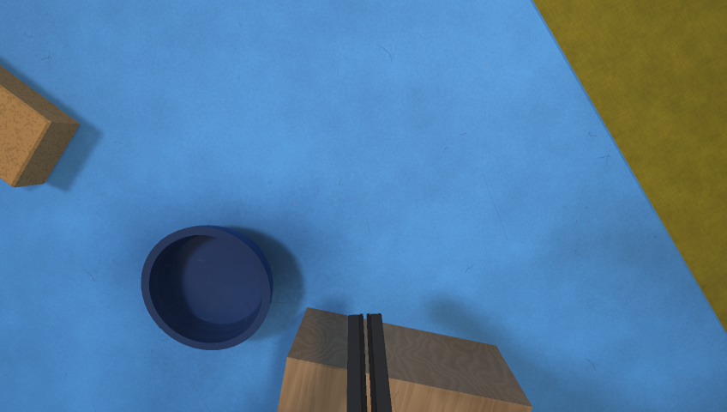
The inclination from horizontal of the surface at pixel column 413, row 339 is 90 deg.
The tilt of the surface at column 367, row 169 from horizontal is 0 deg.
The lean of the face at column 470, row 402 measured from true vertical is 90 deg.
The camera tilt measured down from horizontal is 79 deg.
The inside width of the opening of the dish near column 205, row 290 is 4.7cm.
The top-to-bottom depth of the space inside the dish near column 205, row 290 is 1.2cm.
